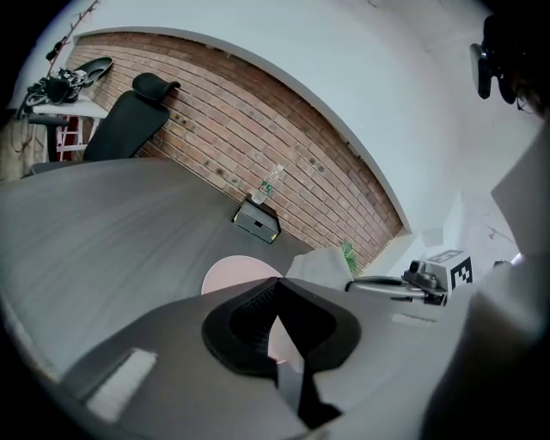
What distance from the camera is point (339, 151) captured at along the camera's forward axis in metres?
0.696

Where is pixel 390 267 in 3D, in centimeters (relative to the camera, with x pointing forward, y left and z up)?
(91.9, -104.7, -46.8)

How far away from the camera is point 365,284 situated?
13.8 centimetres

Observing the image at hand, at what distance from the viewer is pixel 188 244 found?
0.279m

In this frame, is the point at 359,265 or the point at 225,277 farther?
the point at 359,265

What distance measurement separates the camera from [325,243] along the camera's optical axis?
931mm

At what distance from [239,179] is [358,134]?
0.688 metres

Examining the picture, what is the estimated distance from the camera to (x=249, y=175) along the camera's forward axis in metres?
0.694

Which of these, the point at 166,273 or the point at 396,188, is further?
the point at 396,188

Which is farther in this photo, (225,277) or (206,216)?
(206,216)

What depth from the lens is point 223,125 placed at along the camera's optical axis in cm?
57.5

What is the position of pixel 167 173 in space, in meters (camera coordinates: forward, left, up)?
(0.446, 0.473, 0.190)

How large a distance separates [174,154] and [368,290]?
3.114ft

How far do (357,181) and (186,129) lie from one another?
1099 mm

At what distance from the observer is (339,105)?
1.564 feet

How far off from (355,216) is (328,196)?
293mm

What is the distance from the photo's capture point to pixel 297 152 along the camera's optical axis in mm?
676
